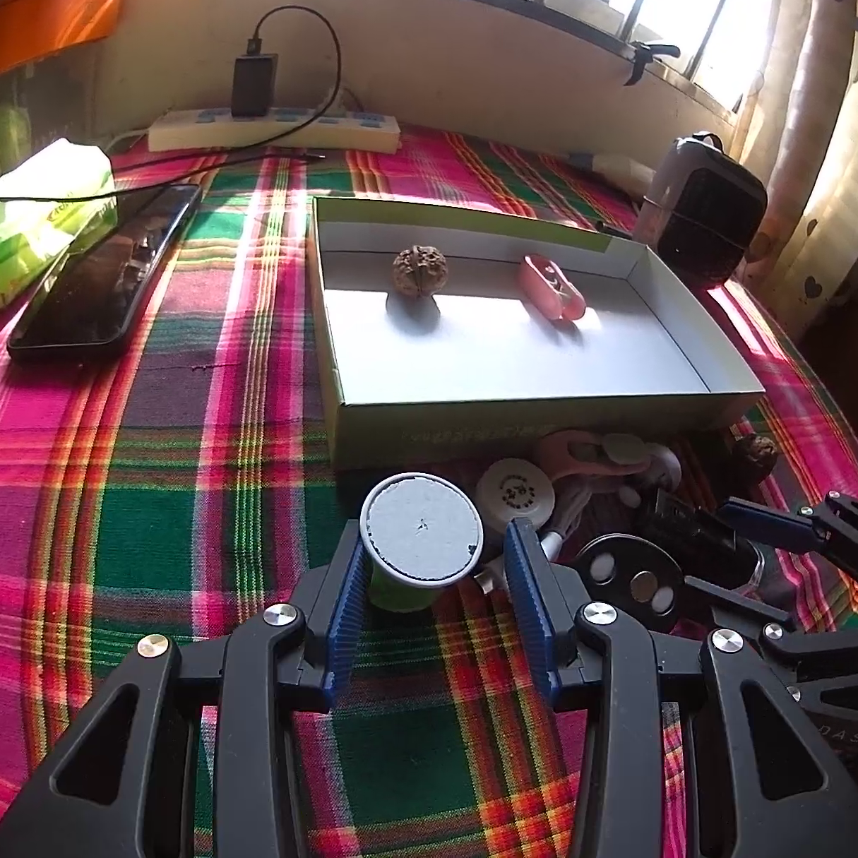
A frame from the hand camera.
Suppose a depth-based mist overlay is applied to the picture. Which of the walnut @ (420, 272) or the white lid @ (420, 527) would be hidden less by the mist?
=> the white lid
Switching sharp focus from the phone to the pink clip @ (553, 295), should the focus distance move farther or nearer?
=> farther
After rotating the frame by 180°, which direction from the pink clip, right or left, would you look to find the walnut?
=> right
If the walnut were pushed toward the right edge of the photo, would it get horizontally farther from the phone?
=> yes
If the photo were rotated 180 degrees, would the phone be to the left or right of the pink clip?
=> right
Using a camera frame where z increases straight out from the lens, is the z value of the walnut smaller than that of the white lid?
=> no
